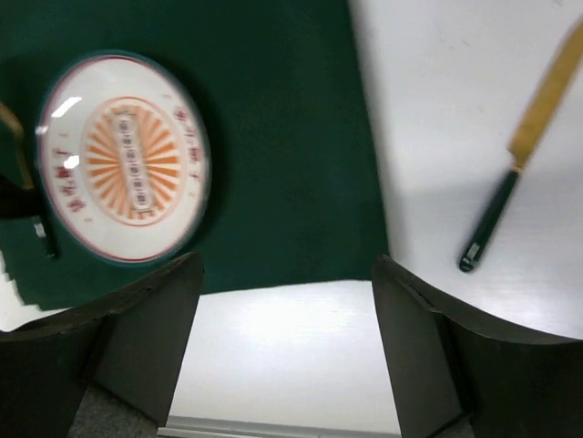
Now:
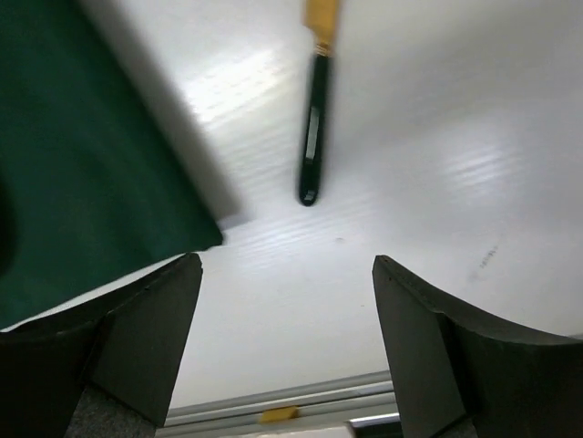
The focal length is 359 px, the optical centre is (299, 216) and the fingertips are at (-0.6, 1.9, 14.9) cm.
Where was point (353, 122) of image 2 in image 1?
[519, 223]
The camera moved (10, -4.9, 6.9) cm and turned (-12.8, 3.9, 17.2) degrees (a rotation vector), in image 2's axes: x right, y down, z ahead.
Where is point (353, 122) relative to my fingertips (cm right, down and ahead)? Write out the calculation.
In image 1: (519, 223)
Lens distortion: small
Without the rotation = (519, 223) rotated by (12.8, -3.9, -17.2) degrees = (475, 81)
Parallax in x = 475 - 353 = 122 px
Pixels from centre = 475 - 299 = 176 px
Depth = (focal length × move right - pixels from centre × move ahead) / parallax = (359 × 10 - 176 × 6.9) / 122 = (3590 - 1214.4) / 122 = 2375.6 / 122 = 19.5 cm
Right of the camera = (x - centre x) × depth / focal length = (353 - 299) × 19.5 / 359 = 2.9 cm
Down from the camera = (y - centre y) × depth / focal length = (122 - 216) × 19.5 / 359 = -5.1 cm
From the fingertips = (right, down, depth) - fingertips = (2.9, -5.1, 19.5) - (-0.6, 1.9, 14.9) = (3.5, -7.0, 4.6) cm
If I closed now, would that point be between the fingertips? no
